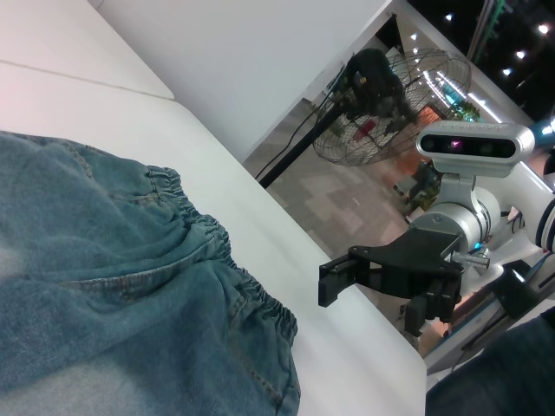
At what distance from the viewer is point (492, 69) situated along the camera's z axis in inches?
249.80

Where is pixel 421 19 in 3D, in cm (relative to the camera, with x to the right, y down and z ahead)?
(185.2, -236.8, 658.8)

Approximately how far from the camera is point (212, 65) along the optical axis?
2.939 ft

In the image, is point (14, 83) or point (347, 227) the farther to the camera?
point (347, 227)

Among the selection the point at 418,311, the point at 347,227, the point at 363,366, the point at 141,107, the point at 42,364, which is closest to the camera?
the point at 42,364

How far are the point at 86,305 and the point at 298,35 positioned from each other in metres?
0.651

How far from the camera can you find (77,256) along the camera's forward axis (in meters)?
0.375

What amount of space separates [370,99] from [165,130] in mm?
1024

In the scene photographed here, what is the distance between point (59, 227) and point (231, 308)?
0.151 metres

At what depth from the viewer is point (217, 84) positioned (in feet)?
2.950

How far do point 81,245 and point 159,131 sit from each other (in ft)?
1.142

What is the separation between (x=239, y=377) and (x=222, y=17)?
0.660 meters

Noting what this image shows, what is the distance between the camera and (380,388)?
1.978 feet

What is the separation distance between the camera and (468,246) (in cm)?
47.7

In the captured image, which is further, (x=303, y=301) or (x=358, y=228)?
(x=358, y=228)

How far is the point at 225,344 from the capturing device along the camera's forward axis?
40.8 cm

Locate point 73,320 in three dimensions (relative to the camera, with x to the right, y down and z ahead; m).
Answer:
(-0.111, 0.061, 0.298)

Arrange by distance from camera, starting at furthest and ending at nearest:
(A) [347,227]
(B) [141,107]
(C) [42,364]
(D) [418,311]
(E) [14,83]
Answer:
1. (A) [347,227]
2. (B) [141,107]
3. (E) [14,83]
4. (D) [418,311]
5. (C) [42,364]

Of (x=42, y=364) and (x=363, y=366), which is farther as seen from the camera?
(x=363, y=366)

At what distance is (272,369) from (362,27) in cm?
58.8

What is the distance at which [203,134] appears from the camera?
33.17 inches

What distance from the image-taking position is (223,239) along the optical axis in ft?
1.734

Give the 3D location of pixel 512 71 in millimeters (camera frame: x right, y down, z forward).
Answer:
(2816, -1637, 6259)
